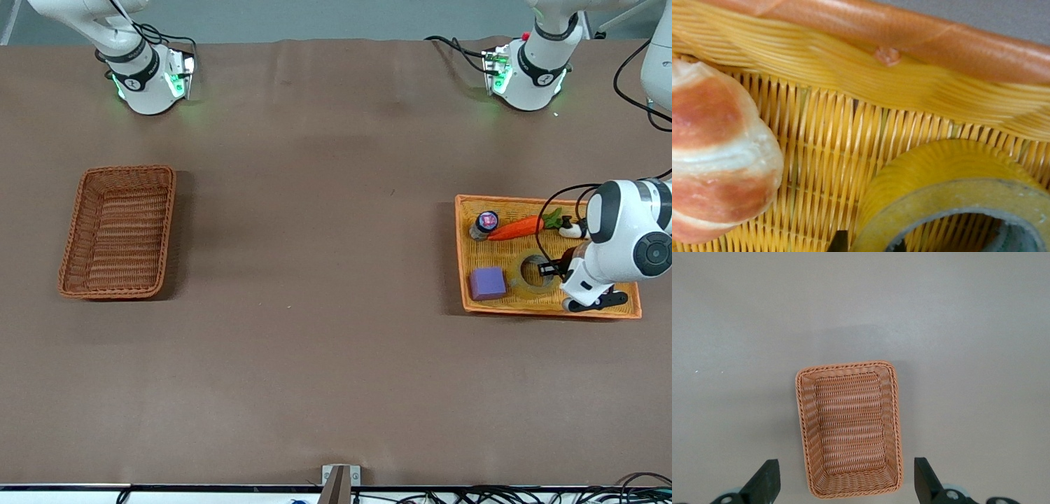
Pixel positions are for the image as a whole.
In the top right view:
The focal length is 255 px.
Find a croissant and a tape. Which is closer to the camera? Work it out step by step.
Croissant: at (714, 163), depth ≈ 10.6 cm
Tape: at (967, 221), depth ≈ 17.3 cm
Comparison: 10.6 < 17.3
Closer to the camera: croissant
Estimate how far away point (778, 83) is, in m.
0.14
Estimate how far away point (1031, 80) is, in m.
0.08
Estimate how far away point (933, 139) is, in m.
0.15
